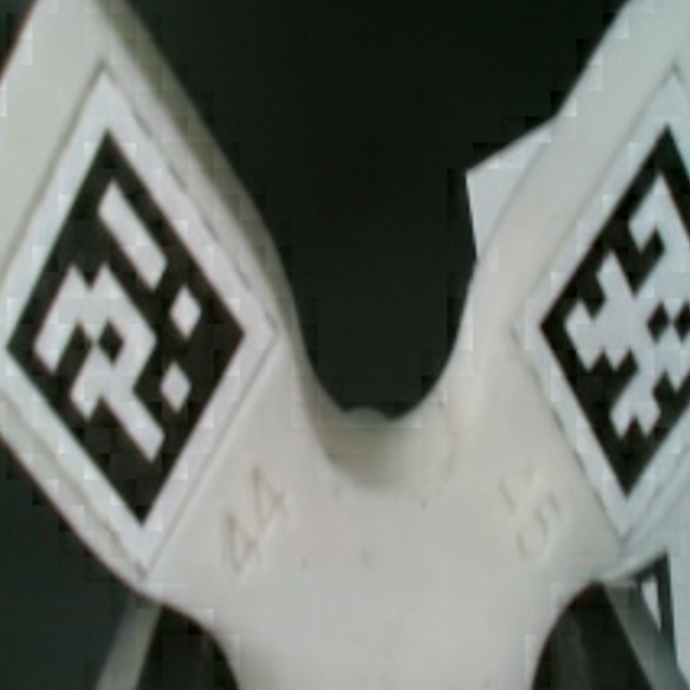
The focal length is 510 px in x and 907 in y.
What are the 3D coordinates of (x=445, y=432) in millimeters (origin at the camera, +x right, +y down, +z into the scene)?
(14, 7, 71)

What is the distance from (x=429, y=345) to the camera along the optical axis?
0.19 meters

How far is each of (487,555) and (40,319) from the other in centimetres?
5.9

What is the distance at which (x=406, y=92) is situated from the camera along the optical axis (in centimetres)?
16.9

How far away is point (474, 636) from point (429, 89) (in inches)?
4.74

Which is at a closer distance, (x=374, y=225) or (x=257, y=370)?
(x=257, y=370)

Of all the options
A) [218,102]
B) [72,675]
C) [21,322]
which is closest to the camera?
[21,322]

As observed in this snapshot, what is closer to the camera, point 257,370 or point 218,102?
point 257,370

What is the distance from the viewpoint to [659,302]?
0.213 ft

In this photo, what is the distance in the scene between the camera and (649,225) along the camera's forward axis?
0.06 meters

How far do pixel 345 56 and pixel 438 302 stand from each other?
0.192 feet

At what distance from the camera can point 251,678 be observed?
7.4 cm

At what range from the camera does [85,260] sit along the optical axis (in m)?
0.06

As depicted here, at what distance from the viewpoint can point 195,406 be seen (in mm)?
63

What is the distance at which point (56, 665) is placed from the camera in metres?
0.19

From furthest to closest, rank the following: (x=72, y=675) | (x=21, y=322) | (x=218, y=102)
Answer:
(x=72, y=675) → (x=218, y=102) → (x=21, y=322)

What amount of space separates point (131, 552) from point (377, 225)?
0.402 ft

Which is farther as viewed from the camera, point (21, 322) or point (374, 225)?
point (374, 225)

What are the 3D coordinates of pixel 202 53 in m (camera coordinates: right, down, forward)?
(-0.045, -0.051, 0.161)

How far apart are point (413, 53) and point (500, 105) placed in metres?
0.03

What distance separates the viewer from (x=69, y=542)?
18.4cm

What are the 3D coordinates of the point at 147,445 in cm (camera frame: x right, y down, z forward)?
(-2.4, 0.7, 6.3)

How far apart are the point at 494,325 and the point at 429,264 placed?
0.383 feet
